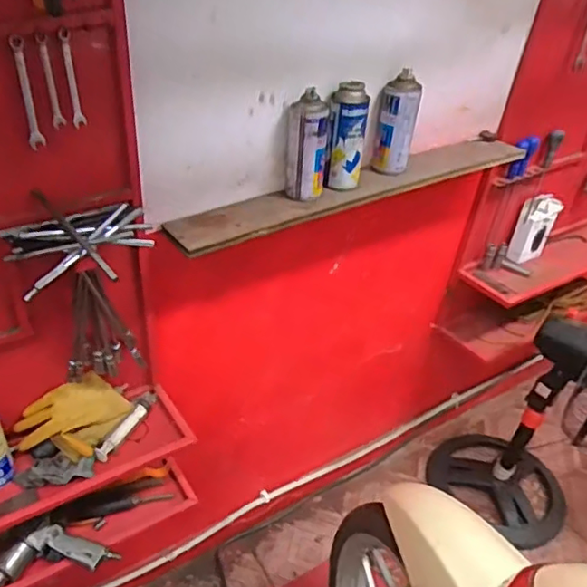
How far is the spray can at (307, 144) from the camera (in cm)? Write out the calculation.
Edge pixels: (309, 88), (305, 201)
Physical span ≈ 19.1 cm
Apparent span = √((309 - 305)² + (201 - 88)²) = 113 px
Focal length ≈ 580 px
Depth = focal length · physical span / apparent span = 580 · 19.1 / 113 = 98.0 cm
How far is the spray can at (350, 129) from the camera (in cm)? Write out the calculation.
Edge pixels: (350, 80), (346, 191)
Physical span ≈ 19.3 cm
Apparent span = √((350 - 346)² + (191 - 80)²) = 111 px
Depth = focal length · physical span / apparent span = 580 · 19.3 / 111 = 100.8 cm
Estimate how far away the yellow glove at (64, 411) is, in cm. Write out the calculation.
Edge pixels: (93, 373), (21, 453)
Physical span ≈ 18.9 cm
Apparent span = √((93 - 21)² + (453 - 373)²) = 108 px
Depth = focal length · physical span / apparent span = 580 · 18.9 / 108 = 101.5 cm
